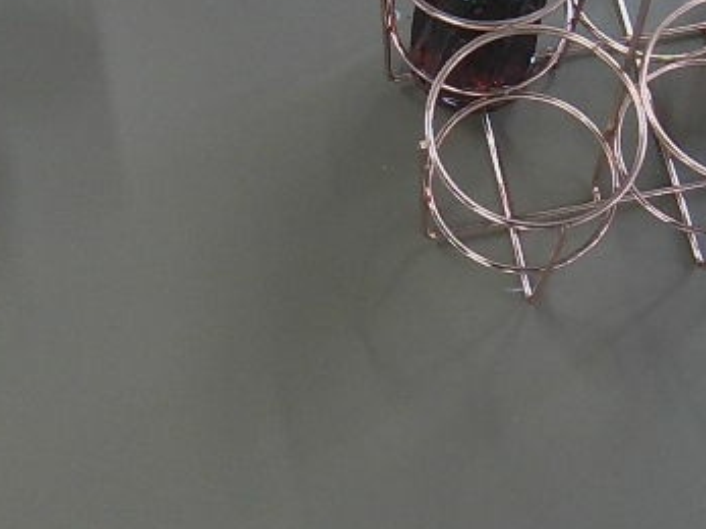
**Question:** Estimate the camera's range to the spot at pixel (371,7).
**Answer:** The spot at pixel (371,7) sits about 20.3 in away.

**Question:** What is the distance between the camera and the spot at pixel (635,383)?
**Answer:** 17.5 in from the camera.

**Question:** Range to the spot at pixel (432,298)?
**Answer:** Roughly 18.3 in.

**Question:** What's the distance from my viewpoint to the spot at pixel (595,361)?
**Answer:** I'd say 17.7 in.

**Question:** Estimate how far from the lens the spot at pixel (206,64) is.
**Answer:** Somewhere near 20.2 in.

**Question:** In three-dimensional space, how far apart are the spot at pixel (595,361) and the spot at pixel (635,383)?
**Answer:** I'd say 0.9 in.

